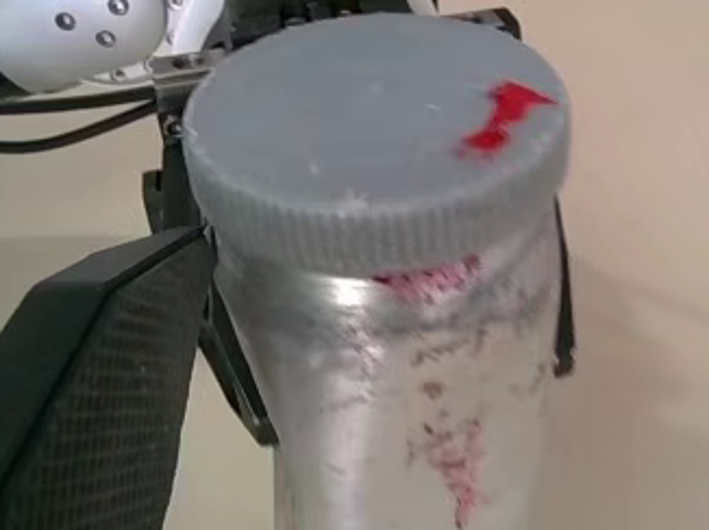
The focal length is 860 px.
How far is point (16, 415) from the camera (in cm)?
6.1
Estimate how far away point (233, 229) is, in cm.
9.7
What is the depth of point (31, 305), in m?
0.074
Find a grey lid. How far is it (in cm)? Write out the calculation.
Position in the image: (340, 150)
Edge pixels: (185, 145), (568, 145)
Span in pixels = 568 - 185 = 383 px
True span ≈ 4.5 cm
Distance = focal length * true span / span in pixels = 860 * 4.5 / 383 = 10.1 cm
